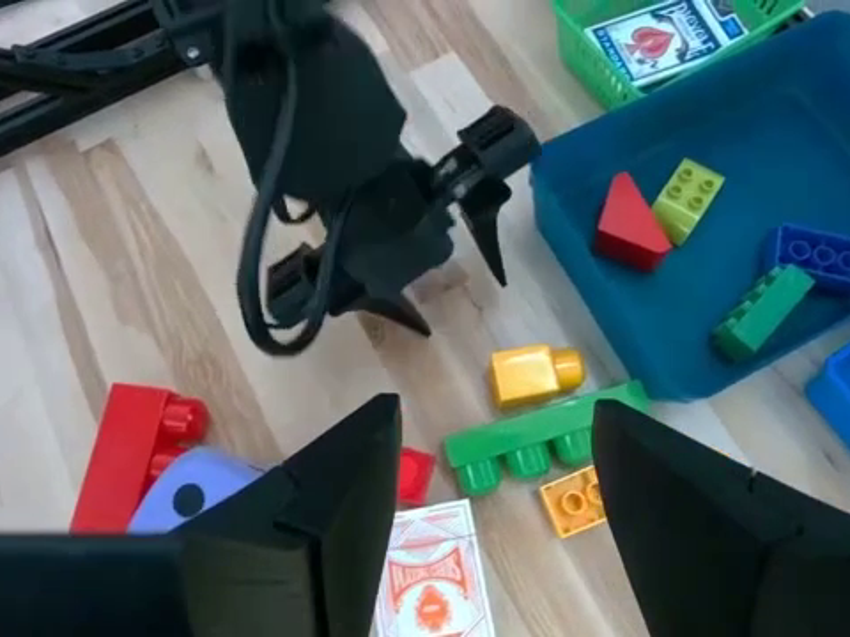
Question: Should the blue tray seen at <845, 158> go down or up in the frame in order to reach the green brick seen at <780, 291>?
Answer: down

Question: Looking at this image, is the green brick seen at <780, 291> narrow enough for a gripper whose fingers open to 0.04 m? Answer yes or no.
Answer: yes

